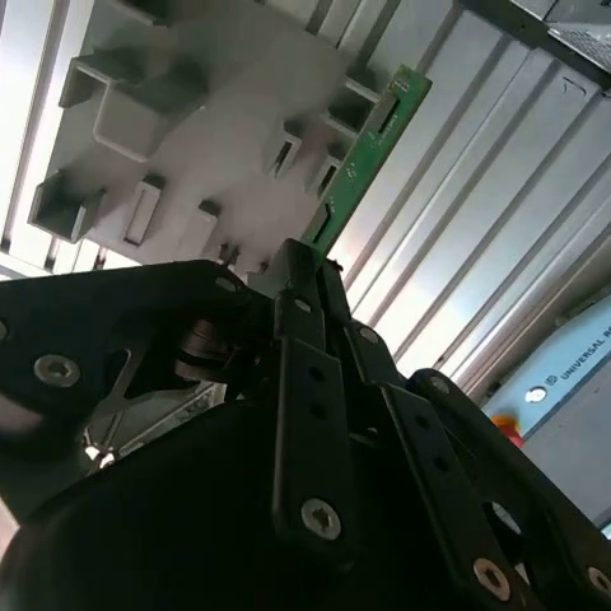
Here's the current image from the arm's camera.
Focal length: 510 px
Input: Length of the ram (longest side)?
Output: 62 millimetres
